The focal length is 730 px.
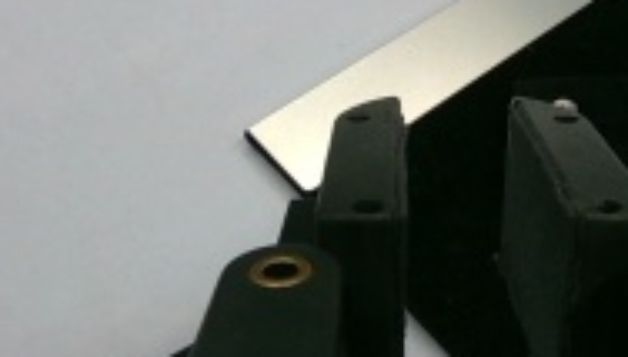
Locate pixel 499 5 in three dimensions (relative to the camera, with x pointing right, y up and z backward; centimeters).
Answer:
(6.2, 5.8, -23.8)

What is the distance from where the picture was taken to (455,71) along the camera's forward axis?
222 millimetres

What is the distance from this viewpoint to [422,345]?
17.3 centimetres

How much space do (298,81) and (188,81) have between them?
0.110 ft

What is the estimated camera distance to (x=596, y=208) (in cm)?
8.0

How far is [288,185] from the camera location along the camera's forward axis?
0.668 ft

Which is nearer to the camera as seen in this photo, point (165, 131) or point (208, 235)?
point (208, 235)

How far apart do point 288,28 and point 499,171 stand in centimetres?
8.6

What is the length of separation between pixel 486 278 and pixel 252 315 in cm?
11.9

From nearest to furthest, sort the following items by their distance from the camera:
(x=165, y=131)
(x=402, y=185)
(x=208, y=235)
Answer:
(x=402, y=185) < (x=208, y=235) < (x=165, y=131)

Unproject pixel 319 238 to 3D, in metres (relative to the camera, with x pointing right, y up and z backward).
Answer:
(0.001, -0.007, -0.085)

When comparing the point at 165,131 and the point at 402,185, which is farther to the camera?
the point at 165,131

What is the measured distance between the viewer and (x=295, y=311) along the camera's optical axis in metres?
0.072

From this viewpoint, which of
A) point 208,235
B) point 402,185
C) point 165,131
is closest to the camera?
point 402,185

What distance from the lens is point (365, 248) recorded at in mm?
84

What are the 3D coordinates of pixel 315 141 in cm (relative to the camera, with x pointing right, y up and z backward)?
(0.1, 1.0, -21.0)

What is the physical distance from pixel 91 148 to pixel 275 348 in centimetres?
16.2

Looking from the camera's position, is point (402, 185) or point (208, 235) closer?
point (402, 185)

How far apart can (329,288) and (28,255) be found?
0.143 meters

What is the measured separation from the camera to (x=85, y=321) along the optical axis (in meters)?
0.185

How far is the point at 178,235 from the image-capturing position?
7.75 inches

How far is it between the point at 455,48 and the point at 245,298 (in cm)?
17.1

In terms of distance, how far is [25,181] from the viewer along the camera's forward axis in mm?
211
